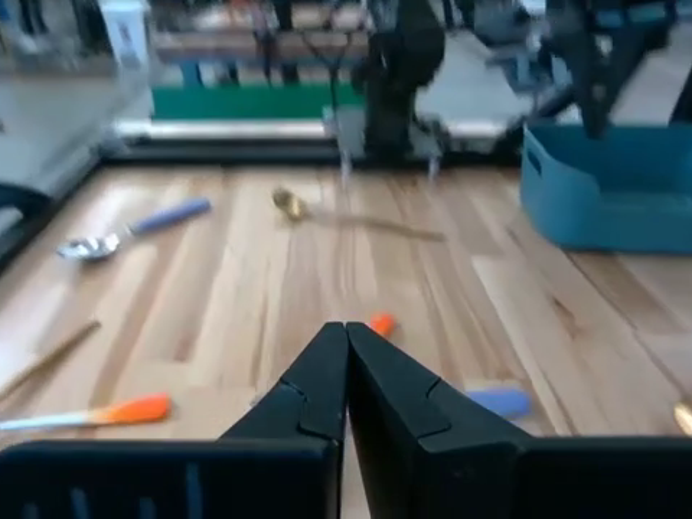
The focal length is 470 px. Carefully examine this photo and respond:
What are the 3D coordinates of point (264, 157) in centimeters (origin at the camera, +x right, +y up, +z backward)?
(-10.4, 12.9, -58.6)

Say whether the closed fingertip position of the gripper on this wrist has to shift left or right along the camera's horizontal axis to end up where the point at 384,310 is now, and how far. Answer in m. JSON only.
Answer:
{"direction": "right", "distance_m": 0.028}

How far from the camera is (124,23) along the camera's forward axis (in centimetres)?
452.3

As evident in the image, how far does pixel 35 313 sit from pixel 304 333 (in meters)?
0.212

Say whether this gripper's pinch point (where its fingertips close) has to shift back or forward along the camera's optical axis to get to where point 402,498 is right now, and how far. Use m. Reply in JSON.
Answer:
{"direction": "back", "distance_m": 0.045}

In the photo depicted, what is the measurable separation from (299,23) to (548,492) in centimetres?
172.5

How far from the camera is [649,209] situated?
0.405 m

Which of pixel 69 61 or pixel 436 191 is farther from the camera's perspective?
pixel 69 61

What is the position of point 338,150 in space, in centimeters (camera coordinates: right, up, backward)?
(-1.2, 13.7, -59.3)

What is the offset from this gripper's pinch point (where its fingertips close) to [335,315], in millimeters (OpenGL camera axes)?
(-9, -22, -249)

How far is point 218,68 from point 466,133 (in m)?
1.151

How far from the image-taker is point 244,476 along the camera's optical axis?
34 millimetres

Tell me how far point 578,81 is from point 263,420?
38.3 cm

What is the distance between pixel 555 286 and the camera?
15.75 inches

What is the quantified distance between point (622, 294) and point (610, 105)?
0.148 m

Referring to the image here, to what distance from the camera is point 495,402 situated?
28.7 cm

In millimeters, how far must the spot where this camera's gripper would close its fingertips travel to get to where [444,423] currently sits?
50

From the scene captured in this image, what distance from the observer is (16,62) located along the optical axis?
4533mm

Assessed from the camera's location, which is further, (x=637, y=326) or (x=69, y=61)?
(x=69, y=61)

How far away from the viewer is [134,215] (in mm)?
477

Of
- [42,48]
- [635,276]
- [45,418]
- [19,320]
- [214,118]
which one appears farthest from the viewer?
[42,48]

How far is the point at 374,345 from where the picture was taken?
0.091 meters

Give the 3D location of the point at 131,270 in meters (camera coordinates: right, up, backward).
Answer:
(-0.189, -0.009, -0.395)

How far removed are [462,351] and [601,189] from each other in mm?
313

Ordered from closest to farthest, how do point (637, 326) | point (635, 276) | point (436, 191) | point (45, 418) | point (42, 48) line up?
point (45, 418) < point (637, 326) < point (635, 276) < point (436, 191) < point (42, 48)

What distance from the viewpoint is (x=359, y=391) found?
8.6 cm

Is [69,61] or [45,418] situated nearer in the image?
[45,418]
